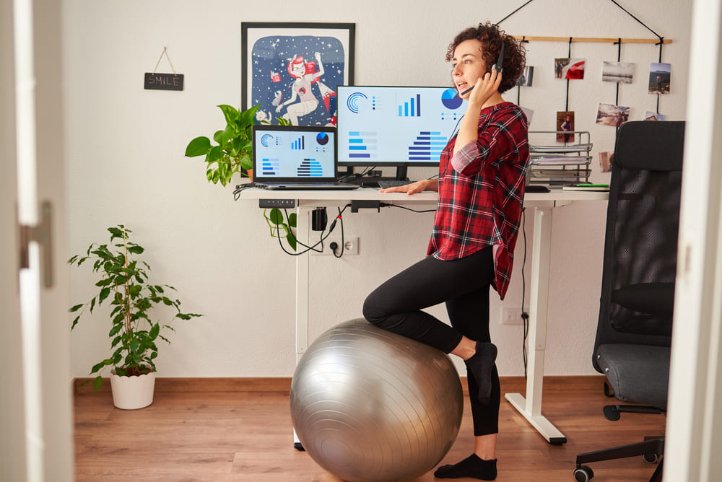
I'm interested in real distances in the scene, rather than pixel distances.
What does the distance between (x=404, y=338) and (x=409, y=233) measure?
3.38 ft

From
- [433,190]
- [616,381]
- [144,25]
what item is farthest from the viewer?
[144,25]

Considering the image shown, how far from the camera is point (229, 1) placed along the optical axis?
2650 mm

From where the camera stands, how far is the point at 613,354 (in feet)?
5.66

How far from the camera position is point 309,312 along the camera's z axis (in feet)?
9.23

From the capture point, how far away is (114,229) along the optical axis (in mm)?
2557

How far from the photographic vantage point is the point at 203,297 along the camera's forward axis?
2.79 metres

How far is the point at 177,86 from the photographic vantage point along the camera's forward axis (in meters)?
2.66

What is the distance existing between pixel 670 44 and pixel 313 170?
69.8 inches

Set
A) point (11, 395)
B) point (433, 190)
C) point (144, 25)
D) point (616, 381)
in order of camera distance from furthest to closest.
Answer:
point (144, 25)
point (433, 190)
point (616, 381)
point (11, 395)

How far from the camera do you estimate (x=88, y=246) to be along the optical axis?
2.73 m

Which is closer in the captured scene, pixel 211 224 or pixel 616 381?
pixel 616 381

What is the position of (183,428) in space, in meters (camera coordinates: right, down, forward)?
(-0.71, 0.76, 2.41)

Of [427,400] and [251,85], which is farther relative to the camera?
[251,85]

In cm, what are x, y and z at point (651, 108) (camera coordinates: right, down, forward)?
(136, -62, 279)

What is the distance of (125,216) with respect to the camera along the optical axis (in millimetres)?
2732

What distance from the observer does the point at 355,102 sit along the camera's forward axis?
98.1 inches

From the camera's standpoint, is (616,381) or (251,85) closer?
(616,381)

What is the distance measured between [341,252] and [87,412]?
1292 millimetres

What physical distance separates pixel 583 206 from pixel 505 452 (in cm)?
125

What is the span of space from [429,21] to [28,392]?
2.39 metres

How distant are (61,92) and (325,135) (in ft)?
5.55

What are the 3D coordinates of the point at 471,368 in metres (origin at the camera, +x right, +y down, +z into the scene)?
(0.35, 0.41, 1.90)
